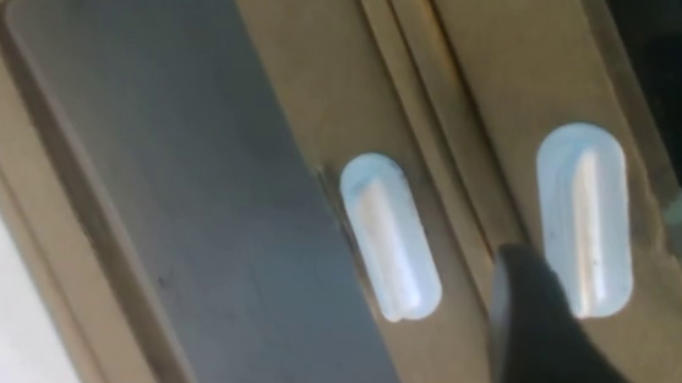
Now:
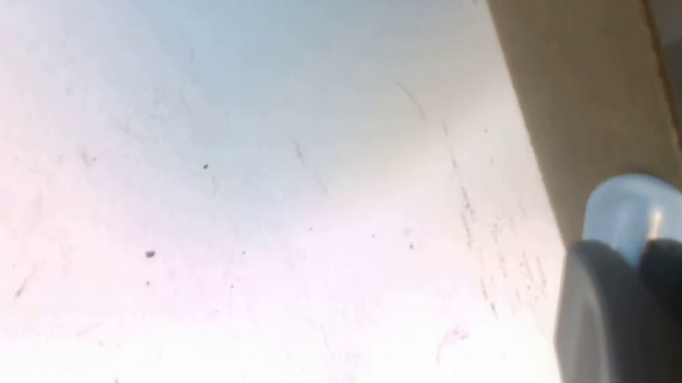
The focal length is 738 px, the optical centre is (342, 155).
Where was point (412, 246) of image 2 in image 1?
out of view
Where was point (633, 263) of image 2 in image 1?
on the gripper
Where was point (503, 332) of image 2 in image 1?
out of view
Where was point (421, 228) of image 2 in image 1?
out of view
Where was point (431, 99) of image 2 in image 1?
out of view
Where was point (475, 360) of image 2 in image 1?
out of view
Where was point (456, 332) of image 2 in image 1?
out of view
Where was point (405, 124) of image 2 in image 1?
out of view
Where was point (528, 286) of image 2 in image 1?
out of view
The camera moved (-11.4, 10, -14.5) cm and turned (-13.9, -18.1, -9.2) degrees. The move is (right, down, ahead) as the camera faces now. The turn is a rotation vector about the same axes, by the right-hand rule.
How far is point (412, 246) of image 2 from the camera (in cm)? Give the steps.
In image 1: out of view, so can't triangulate
Estimated depth ≈ 34.7 cm
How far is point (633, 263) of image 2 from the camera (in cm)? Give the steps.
In image 1: it moves with the camera, so can't triangulate
Estimated depth ≈ 10.7 cm
